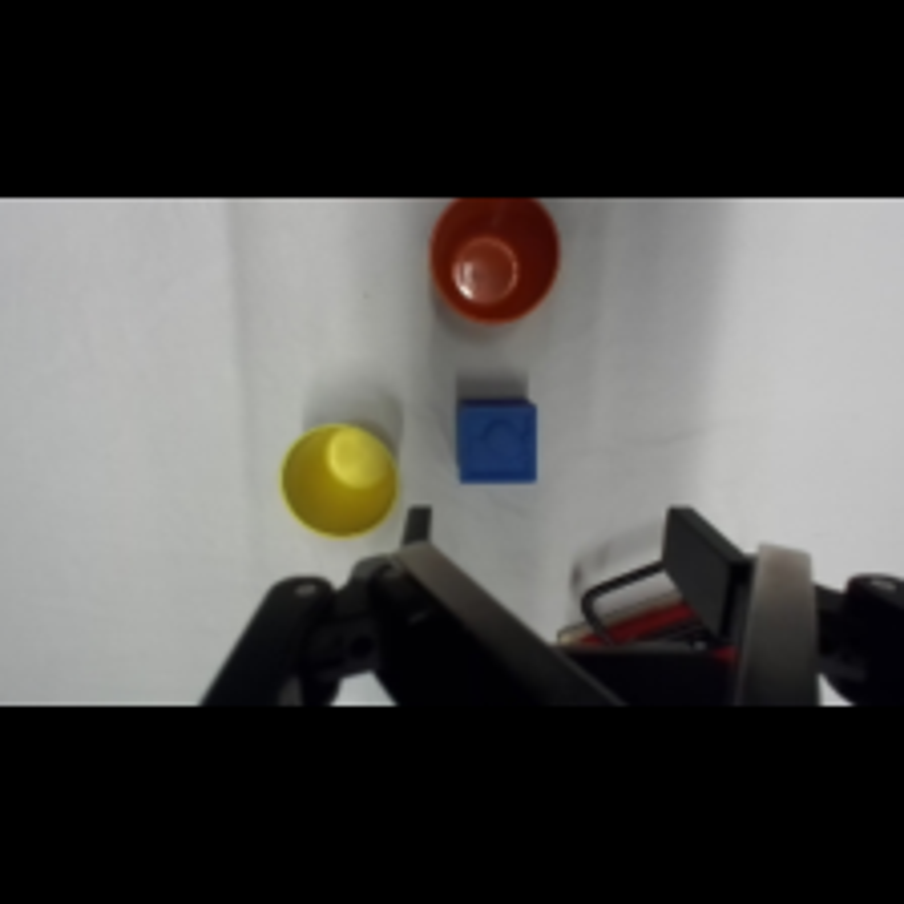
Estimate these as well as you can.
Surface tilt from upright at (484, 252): 85 deg
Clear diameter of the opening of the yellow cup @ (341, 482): 7.2 centimeters
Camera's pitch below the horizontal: 78 deg
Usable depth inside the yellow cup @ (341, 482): 7.1 centimeters
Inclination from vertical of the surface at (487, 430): 88 deg
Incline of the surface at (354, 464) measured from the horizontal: 3 deg
